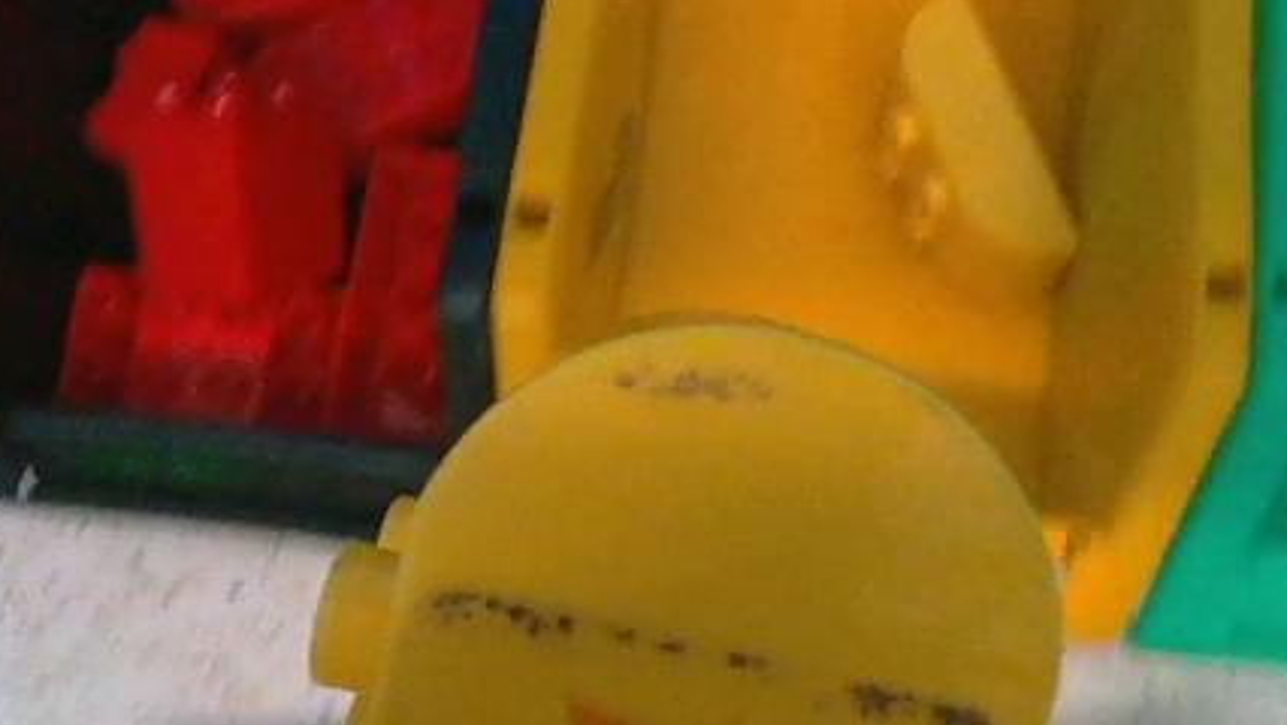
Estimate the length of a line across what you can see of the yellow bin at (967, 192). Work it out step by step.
Physical size: about 12.1 cm
Edges: (515, 179), (1249, 201)
Size in the image = sqrt((1249 - 515)^2 + (201 - 179)^2) = 734 px
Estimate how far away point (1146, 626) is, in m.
0.222
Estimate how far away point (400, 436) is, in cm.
25.5
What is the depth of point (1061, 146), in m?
0.268
